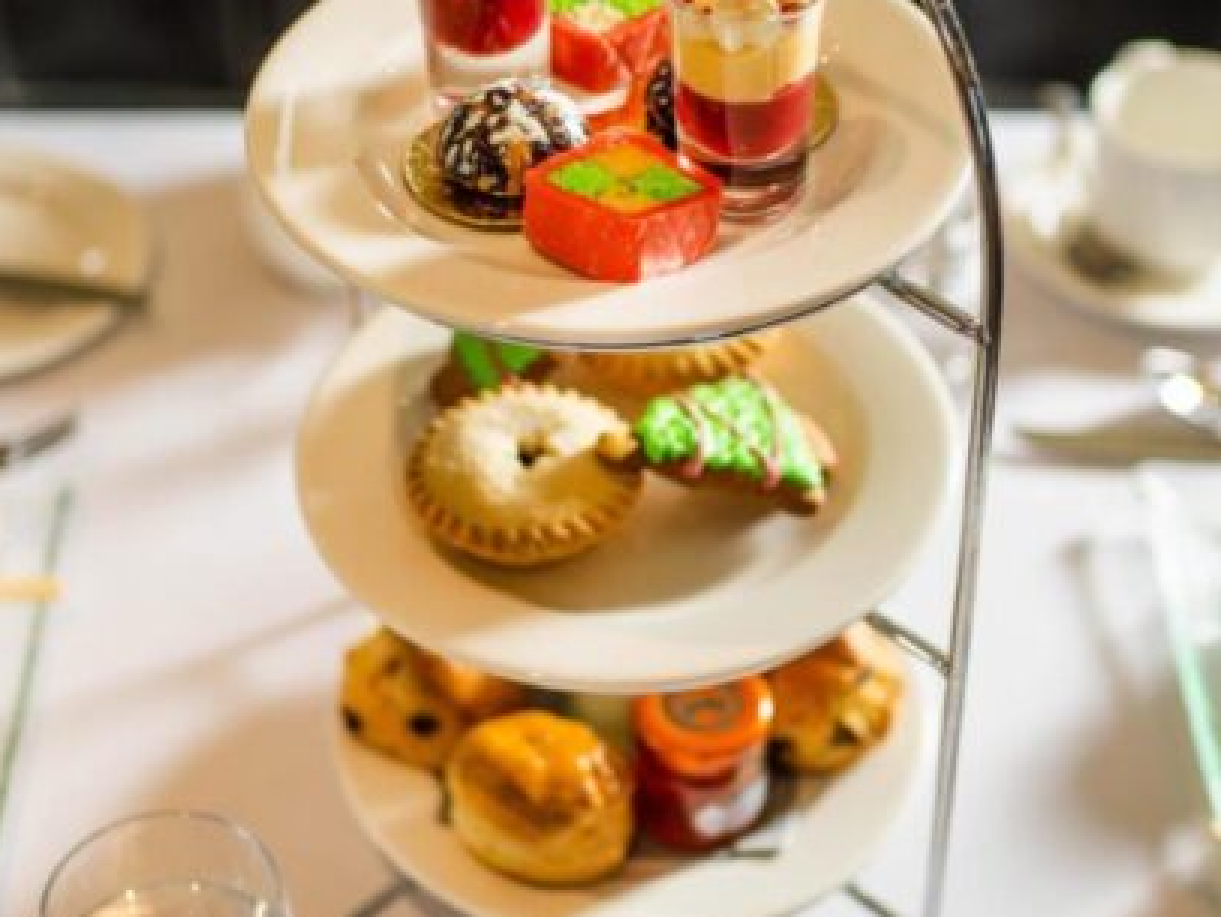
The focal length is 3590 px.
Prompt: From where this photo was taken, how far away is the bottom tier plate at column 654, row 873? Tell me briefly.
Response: 119.2 centimetres from the camera.

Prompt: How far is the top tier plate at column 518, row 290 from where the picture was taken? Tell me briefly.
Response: Approximately 105.0 centimetres.

